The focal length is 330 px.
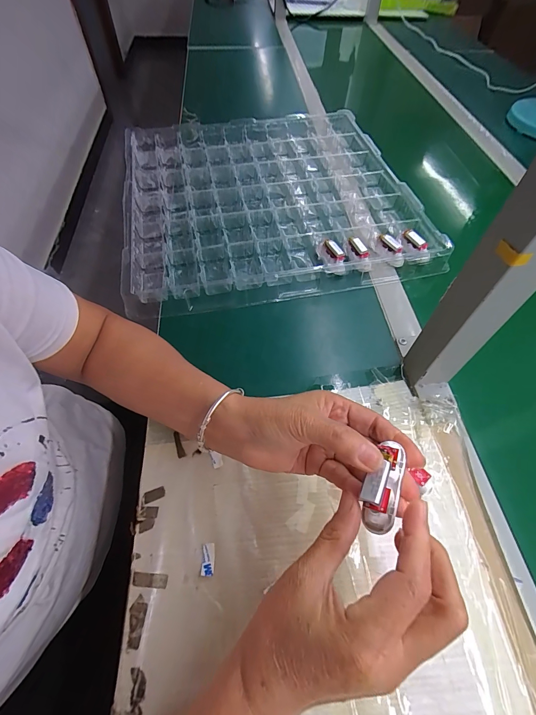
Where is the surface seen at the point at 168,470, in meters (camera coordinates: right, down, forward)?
(-0.099, 0.112, 0.326)

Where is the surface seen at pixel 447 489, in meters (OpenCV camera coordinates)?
(0.175, 0.128, 0.318)

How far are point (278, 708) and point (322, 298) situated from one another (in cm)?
39.8

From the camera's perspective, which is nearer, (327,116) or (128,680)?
(128,680)

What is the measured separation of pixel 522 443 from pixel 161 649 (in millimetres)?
718

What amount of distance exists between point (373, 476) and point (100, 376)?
270mm

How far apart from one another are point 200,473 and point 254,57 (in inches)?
55.06

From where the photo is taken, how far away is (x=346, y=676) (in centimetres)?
16.3

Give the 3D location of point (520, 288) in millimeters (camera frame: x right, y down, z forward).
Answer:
(198, -54, 258)

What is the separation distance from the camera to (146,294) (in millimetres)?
427

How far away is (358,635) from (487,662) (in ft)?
0.57

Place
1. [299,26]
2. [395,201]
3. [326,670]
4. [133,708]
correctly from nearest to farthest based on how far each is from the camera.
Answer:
[326,670] → [133,708] → [395,201] → [299,26]

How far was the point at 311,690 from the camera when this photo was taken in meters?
0.17

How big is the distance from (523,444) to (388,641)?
2.196ft

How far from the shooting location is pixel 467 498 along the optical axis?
0.31m

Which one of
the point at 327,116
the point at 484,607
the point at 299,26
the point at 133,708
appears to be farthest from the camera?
the point at 299,26

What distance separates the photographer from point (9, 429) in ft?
0.82

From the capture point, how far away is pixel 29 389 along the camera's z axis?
28.5 cm

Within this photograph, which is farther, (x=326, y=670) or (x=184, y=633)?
(x=184, y=633)

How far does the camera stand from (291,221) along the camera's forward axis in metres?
0.54

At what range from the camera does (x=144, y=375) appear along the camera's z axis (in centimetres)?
31.1

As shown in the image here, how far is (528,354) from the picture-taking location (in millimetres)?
637

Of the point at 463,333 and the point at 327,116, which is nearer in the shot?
the point at 463,333
